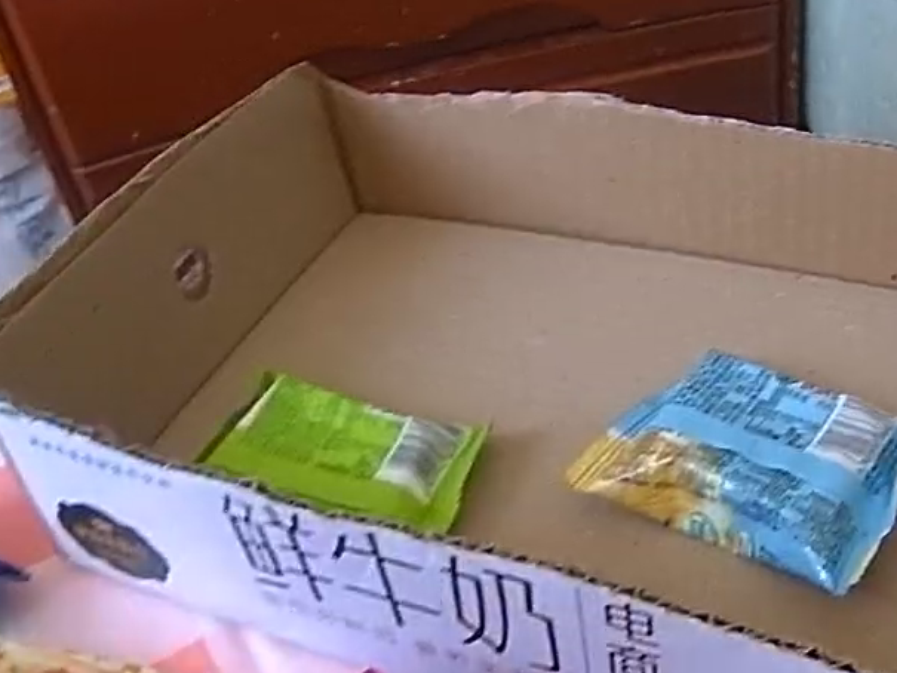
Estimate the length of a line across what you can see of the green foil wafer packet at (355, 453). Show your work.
Physical size ≈ 7.3 cm
Edges: (232, 421), (467, 484)
Size in the image = √((467 − 232)² + (484 − 421)²) = 243 px
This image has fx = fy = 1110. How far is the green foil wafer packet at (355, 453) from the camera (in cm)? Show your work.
Distance from the camera = focal length × physical size / size in the image = 1110 × 7.3 / 243 = 33.3 cm
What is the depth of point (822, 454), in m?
0.279
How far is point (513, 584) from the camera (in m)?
0.225
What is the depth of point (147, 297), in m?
0.343
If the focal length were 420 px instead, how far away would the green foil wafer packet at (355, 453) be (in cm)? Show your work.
Distance from the camera = focal length × physical size / size in the image = 420 × 7.3 / 243 = 12.6 cm
